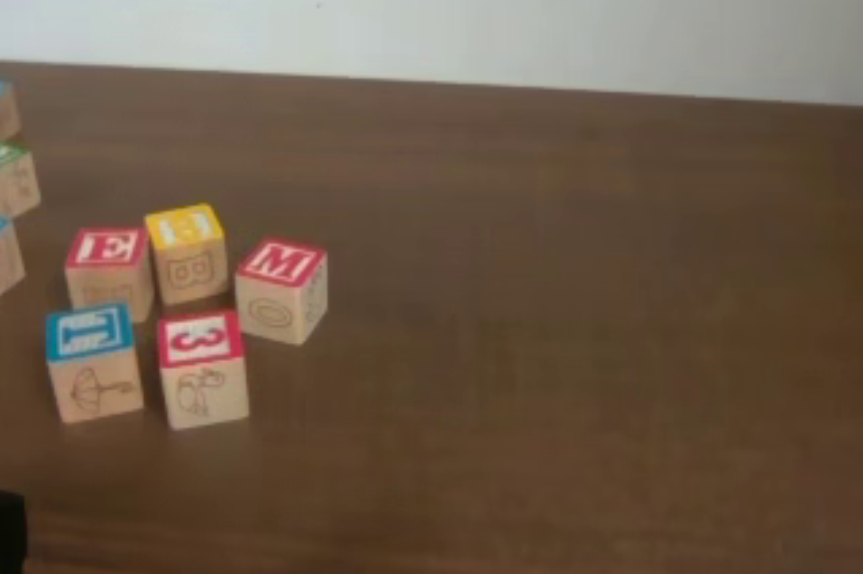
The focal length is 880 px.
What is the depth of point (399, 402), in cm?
34.7
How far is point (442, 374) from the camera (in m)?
0.361
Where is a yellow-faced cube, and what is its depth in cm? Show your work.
Position in the image: (185, 234)
Edge pixels: (181, 210), (198, 298)
Size in pixels = sqrt((198 - 181)^2 + (298 - 210)^2) = 90 px
True size: about 4.0 cm
Depth = focal length * true size / size in pixels = 880 * 4.0 / 90 = 39.1 cm
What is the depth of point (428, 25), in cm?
60.7
